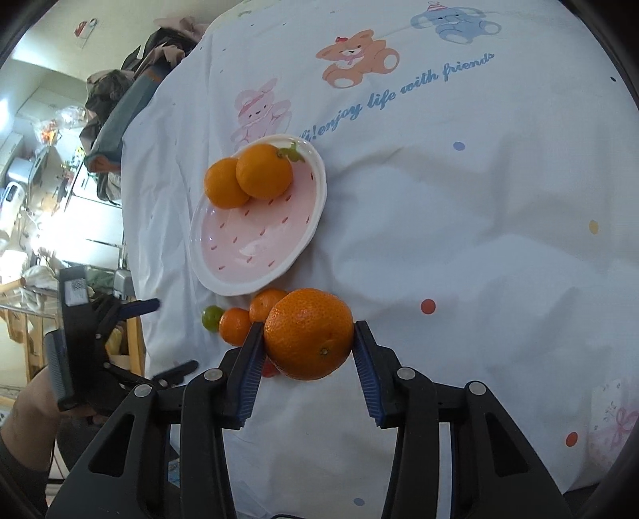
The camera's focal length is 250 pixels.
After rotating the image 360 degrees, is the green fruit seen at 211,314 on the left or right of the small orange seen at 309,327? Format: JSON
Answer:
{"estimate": "left"}
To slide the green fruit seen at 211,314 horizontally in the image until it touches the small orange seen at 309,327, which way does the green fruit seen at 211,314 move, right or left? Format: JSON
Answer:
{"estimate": "right"}
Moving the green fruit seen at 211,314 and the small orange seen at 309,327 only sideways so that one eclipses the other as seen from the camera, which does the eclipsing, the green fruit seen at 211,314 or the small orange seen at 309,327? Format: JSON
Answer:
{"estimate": "the small orange"}
